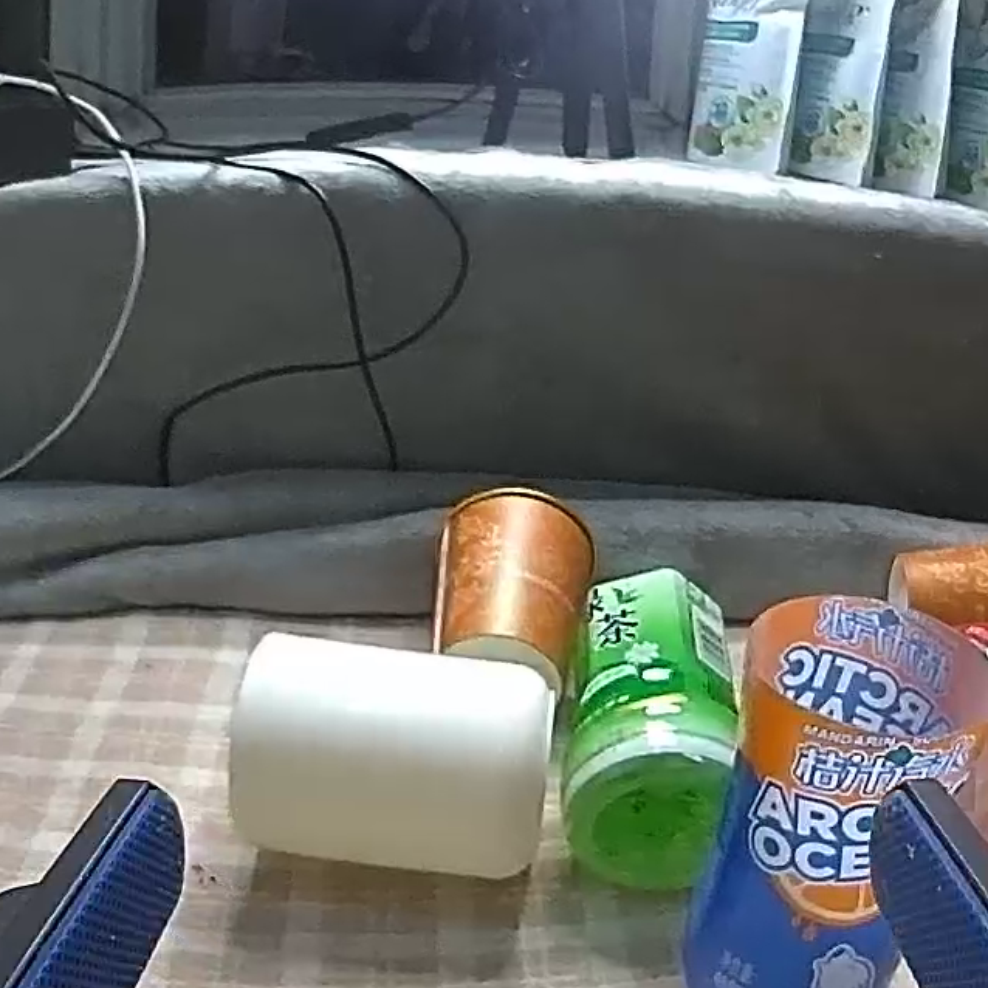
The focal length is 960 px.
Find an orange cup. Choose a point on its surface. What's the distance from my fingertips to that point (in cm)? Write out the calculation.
Where the fingertips would meet: at (527, 775), depth ≈ 13.1 cm
Orange cup: at (511, 576), depth ≈ 37.3 cm
Ahead = object depth - fingertip depth = 37.3 - 13.1 = 24.2 cm
Right of the fingertips ≈ -0.6 cm
Down from the fingertips ≈ -1.5 cm
Straight-line distance = sqrt(ahead^2 + right^2 + down^2) = sqrt(24.2^2 + (-0.6)^2 + (-1.5)^2) = 24.3 cm
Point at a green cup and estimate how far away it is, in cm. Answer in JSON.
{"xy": [648, 739], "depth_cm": 28.8}
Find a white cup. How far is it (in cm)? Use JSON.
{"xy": [392, 778], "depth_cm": 27.3}
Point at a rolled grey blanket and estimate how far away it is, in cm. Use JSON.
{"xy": [237, 553], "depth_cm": 42.6}
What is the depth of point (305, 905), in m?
0.29
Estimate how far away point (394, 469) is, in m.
0.46
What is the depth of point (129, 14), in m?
0.97
